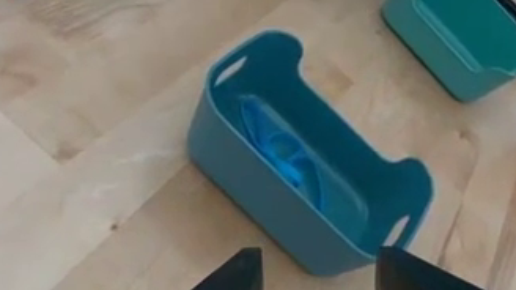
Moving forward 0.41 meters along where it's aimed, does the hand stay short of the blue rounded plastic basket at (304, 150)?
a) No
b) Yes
a

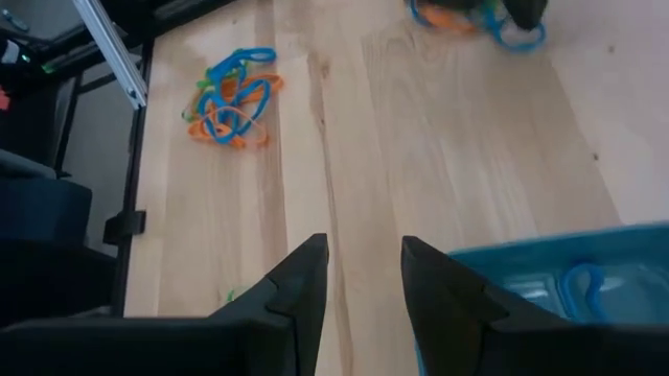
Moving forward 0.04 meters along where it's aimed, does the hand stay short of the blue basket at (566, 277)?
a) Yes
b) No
a

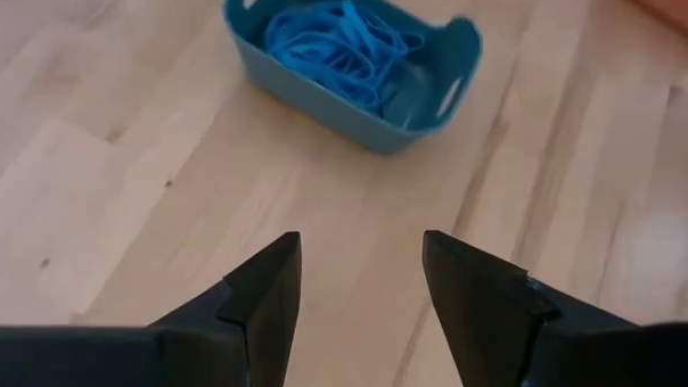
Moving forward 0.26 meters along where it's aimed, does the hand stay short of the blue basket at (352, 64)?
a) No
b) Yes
a

